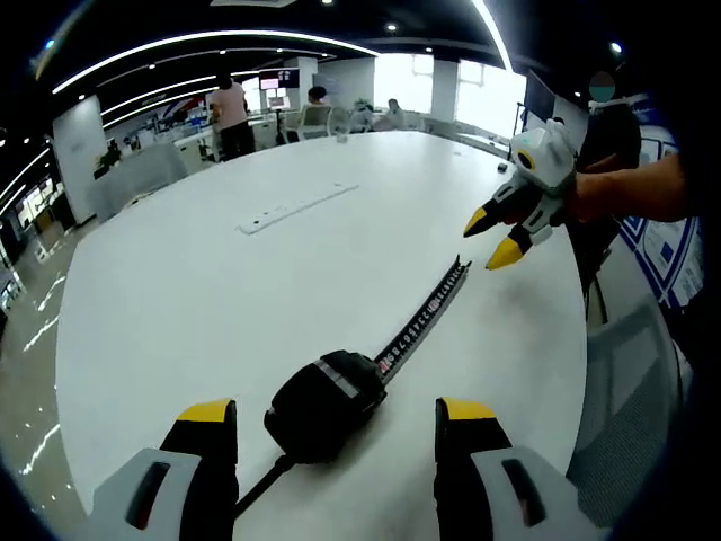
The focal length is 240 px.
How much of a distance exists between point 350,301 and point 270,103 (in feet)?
13.715

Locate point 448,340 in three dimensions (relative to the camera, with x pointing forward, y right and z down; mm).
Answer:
(243, 114, 60)

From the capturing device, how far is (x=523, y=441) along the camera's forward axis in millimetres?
151

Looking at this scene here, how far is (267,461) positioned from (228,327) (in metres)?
0.153

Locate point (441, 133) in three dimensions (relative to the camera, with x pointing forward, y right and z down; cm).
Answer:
(428.2, 214.8, -346.6)

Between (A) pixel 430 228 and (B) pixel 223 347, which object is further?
(A) pixel 430 228

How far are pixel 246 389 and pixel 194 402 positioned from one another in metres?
0.059

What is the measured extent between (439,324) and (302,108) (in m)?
3.308

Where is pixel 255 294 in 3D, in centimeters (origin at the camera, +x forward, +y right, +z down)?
(28.2, -11.3, 1.0)

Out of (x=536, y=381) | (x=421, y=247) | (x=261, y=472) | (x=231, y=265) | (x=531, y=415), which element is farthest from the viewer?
(x=421, y=247)

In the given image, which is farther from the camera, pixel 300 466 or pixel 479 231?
pixel 479 231

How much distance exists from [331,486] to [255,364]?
136 mm

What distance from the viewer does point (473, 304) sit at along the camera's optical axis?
0.282 metres

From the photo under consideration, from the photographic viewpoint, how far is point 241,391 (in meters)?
0.194

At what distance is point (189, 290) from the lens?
11.12 inches

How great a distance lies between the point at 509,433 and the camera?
0.527ft

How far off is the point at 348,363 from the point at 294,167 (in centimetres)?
69.1

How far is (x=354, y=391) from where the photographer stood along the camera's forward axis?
0.126 m

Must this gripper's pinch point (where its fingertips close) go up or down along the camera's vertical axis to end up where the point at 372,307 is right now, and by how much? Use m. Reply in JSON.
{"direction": "up", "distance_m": 0.035}

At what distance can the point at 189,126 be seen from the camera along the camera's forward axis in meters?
3.395

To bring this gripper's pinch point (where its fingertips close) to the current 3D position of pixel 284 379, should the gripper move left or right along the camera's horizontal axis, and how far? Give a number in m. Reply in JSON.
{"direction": "left", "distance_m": 0.062}

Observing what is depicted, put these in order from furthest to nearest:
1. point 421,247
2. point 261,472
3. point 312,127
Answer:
point 312,127, point 421,247, point 261,472

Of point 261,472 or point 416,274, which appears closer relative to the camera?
point 261,472

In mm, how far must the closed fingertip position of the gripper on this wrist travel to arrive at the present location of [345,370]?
23

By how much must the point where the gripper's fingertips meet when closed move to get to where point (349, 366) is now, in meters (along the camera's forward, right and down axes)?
(0.025, -0.001, -0.009)

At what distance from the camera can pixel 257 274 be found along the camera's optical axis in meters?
0.309

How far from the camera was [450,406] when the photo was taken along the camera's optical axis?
91mm
